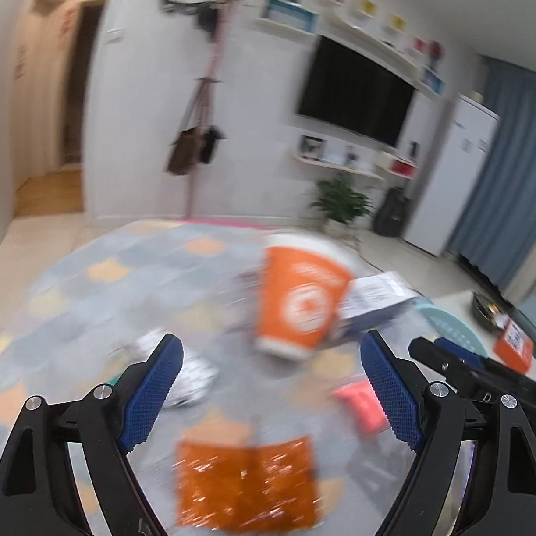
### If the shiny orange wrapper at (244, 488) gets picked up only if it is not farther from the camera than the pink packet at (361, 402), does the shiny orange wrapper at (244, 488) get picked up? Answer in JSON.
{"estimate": "yes"}

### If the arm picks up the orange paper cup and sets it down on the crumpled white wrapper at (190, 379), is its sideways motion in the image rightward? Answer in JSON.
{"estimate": "no"}

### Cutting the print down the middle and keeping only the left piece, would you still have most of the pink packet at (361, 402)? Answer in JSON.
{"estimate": "no"}

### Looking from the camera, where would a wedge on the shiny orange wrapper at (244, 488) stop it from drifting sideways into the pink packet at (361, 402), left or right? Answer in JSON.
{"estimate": "right"}

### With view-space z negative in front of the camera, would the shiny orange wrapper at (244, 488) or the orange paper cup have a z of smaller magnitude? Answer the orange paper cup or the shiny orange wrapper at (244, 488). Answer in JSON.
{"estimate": "the shiny orange wrapper"}

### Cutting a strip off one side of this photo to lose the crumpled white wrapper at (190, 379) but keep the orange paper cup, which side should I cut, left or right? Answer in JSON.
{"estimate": "left"}

